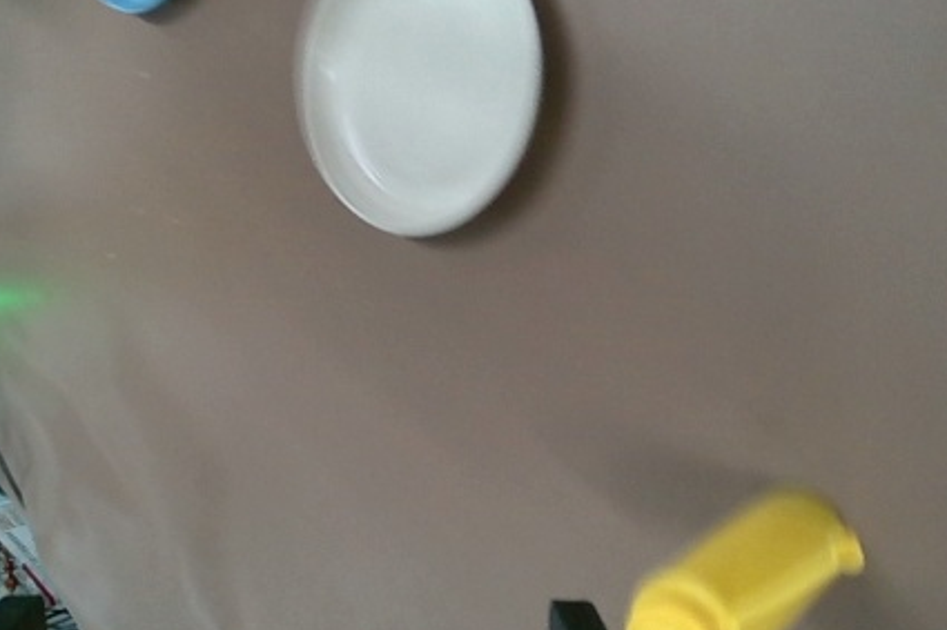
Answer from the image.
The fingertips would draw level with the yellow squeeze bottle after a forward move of 15.5 cm.
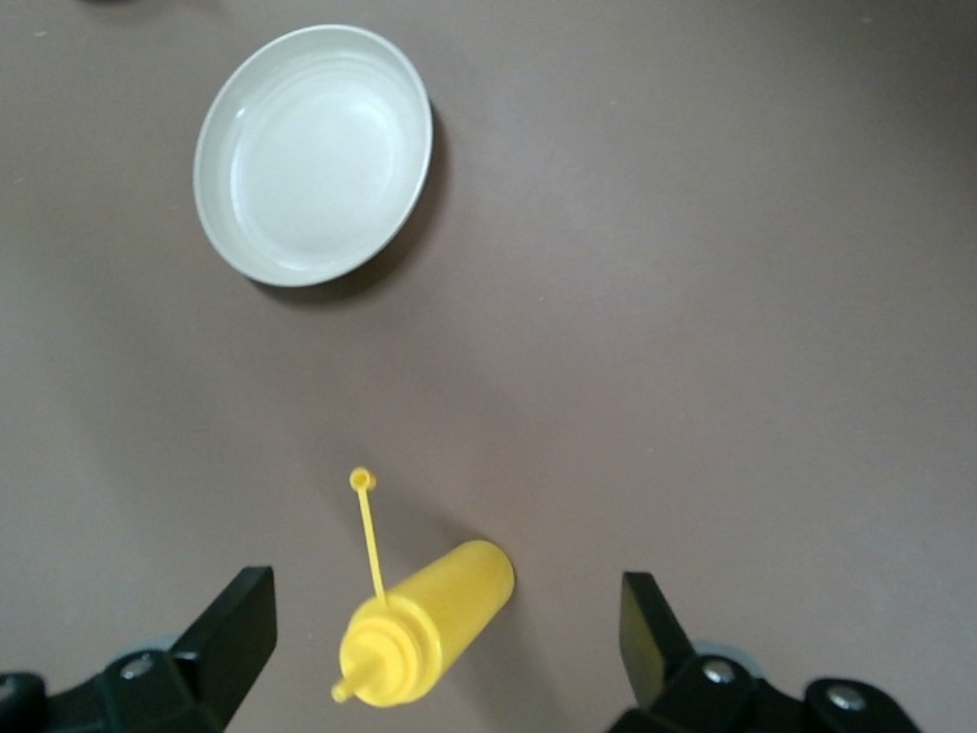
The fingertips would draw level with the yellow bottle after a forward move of 8.2 cm.
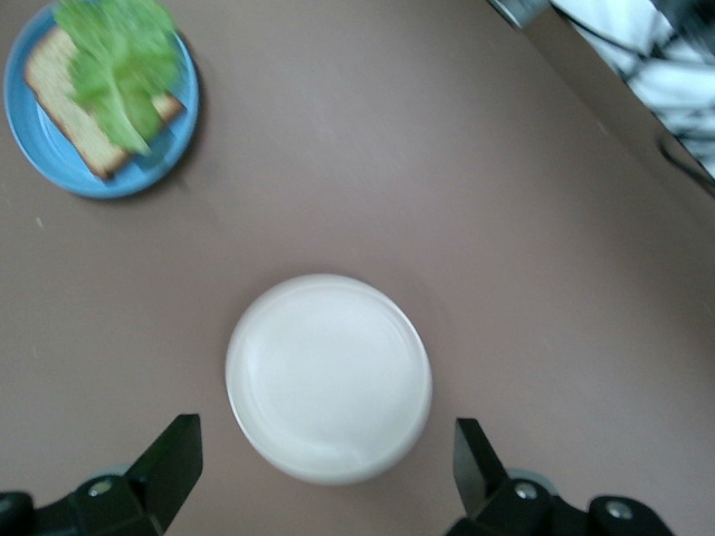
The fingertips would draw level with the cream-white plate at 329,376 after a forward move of 26.6 cm.
